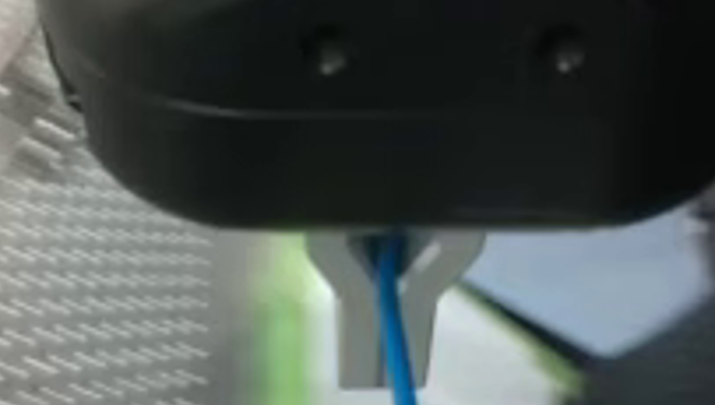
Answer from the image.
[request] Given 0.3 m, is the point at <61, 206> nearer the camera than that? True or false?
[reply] False.
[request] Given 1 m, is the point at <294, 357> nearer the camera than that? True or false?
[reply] True.
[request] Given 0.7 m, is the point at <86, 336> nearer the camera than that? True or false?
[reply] True.
